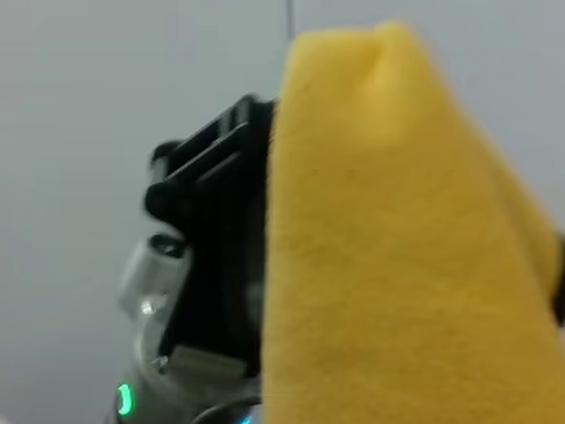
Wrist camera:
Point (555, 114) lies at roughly 847 millimetres from the camera.
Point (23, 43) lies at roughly 790 millimetres from the camera.
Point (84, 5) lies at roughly 801 millimetres from the camera.
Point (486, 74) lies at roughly 843 millimetres from the camera.
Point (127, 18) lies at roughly 805 millimetres from the camera.
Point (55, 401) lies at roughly 758 millimetres from the camera.
